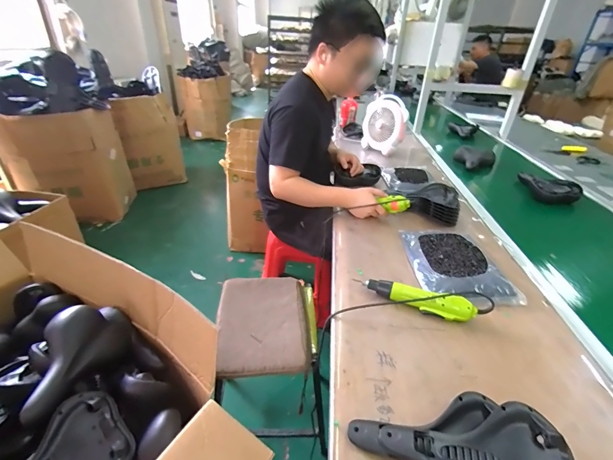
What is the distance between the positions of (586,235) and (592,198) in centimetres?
60.6

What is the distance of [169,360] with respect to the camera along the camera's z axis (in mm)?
833

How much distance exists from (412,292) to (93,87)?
8.067 feet

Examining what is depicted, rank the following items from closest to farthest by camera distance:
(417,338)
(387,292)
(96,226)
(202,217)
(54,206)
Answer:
(417,338) < (387,292) < (54,206) < (96,226) < (202,217)

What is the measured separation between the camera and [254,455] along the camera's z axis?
644mm

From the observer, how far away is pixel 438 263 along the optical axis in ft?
2.647

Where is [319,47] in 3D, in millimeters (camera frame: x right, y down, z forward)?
(44, -628, 1086)

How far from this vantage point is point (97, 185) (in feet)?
6.855

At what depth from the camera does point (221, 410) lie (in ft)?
2.254

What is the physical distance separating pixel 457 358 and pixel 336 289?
28.4 cm

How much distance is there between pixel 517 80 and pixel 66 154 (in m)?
2.676

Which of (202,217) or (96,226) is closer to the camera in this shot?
(96,226)

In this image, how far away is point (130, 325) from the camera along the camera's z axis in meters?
0.856

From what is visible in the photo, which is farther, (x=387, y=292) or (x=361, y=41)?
(x=361, y=41)

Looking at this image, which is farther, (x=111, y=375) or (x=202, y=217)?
(x=202, y=217)

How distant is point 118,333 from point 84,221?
1.755 meters

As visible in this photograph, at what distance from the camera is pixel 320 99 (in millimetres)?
1190

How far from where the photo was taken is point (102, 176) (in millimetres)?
2089

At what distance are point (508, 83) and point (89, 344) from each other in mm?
2344

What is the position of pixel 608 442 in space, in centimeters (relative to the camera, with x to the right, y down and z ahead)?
(44.9, 31.6, 46.8)

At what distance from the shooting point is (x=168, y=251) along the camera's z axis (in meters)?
2.158

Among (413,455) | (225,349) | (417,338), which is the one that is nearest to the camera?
(413,455)

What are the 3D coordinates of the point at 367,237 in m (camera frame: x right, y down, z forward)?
(0.188, 0.024, 0.982)
